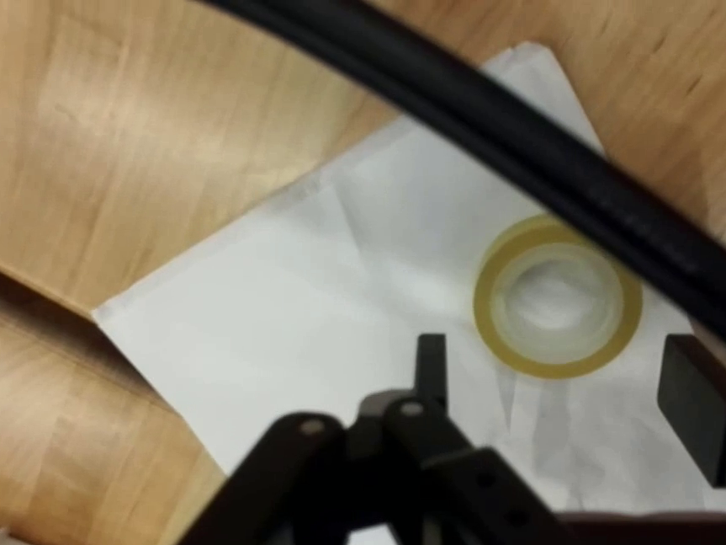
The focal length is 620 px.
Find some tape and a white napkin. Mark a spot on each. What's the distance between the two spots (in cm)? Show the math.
Tape: at (555, 352), depth ≈ 18.9 cm
White napkin: at (267, 329), depth ≈ 20.2 cm
Offset in the image plane ≈ 9.2 cm
Depth offset = 20.2 - 18.9 = 1.3 cm
Distance = √(offset in the image plane² + depth offset²) = √(9.2² + 1.3²) = 9.3 cm
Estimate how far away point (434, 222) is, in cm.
18.1
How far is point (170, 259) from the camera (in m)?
0.20
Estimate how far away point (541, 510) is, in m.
0.09
